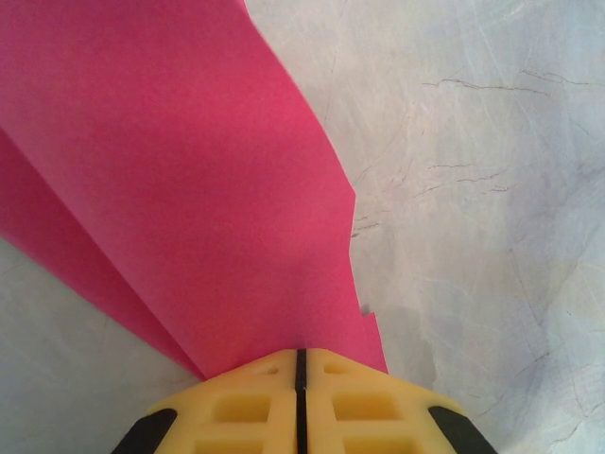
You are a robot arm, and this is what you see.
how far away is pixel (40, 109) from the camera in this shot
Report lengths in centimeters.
From the lens, pixel (40, 109) is about 6.2 cm away.

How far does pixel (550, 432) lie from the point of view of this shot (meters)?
The depth of pixel (550, 432) is 0.168 m.

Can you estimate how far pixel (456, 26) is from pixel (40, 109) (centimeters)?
distance from pixel (40, 109) to pixel (456, 26) is roughly 11.8 cm

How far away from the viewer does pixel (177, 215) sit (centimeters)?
The estimated depth of pixel (177, 215) from the camera is 7.5 cm.

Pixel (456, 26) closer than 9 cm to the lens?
no

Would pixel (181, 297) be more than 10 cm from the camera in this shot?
no

